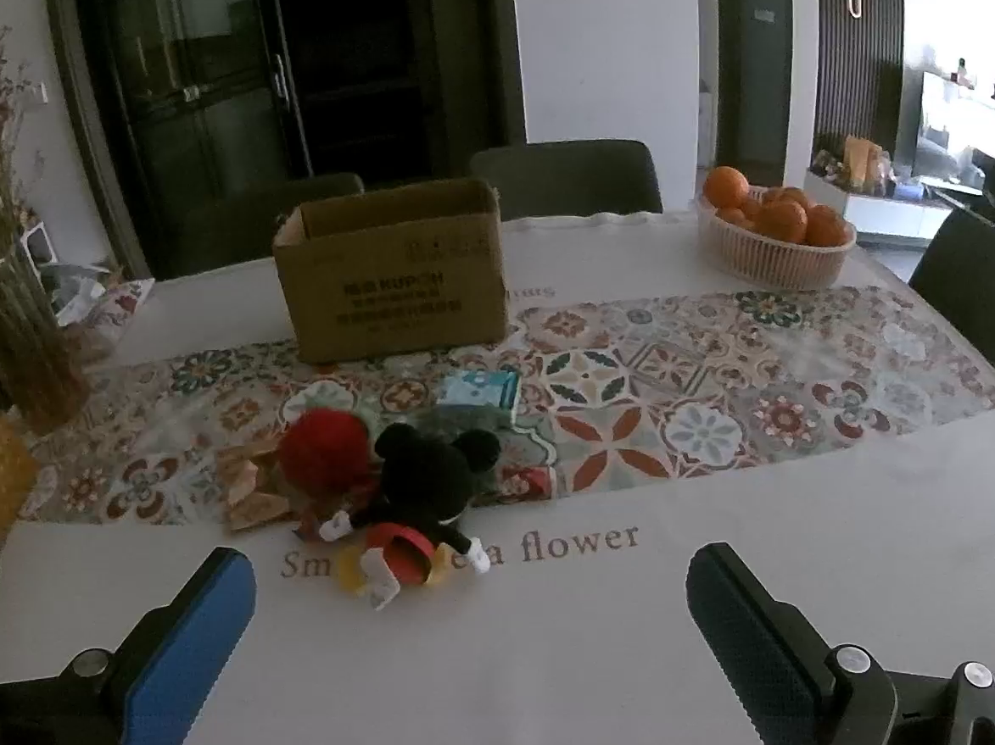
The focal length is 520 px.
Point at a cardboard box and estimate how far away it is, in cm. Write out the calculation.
Location: (393, 271)
Endpoints: (282, 283), (501, 256)
Span in the image = √((501 − 282)² + (283 − 256)²) = 221 px
Physical span ≈ 22.8 cm
Depth = focal length × physical span ÷ span in the image = 520 × 22.8 ÷ 221 = 53.6 cm
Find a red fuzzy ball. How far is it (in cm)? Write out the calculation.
Location: (327, 447)
Endpoints: (315, 407), (332, 495)
Span in the image = √((332 − 315)² + (495 − 407)²) = 90 px
Physical span ≈ 7.1 cm
Depth = focal length × physical span ÷ span in the image = 520 × 7.1 ÷ 90 = 41.0 cm
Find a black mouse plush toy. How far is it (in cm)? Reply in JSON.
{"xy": [426, 489], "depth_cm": 34.8}
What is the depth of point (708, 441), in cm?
43.5
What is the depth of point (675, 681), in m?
0.28
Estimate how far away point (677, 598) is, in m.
0.33
